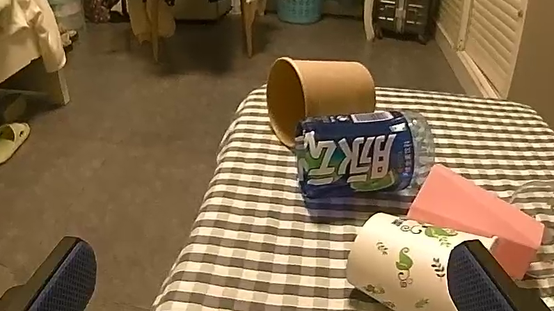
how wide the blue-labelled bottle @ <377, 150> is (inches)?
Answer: around 2.5 inches
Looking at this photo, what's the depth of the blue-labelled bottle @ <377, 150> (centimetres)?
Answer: around 32.8 centimetres
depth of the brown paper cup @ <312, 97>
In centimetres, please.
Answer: around 39.1 centimetres
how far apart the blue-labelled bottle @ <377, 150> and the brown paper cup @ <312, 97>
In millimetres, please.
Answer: around 89 millimetres
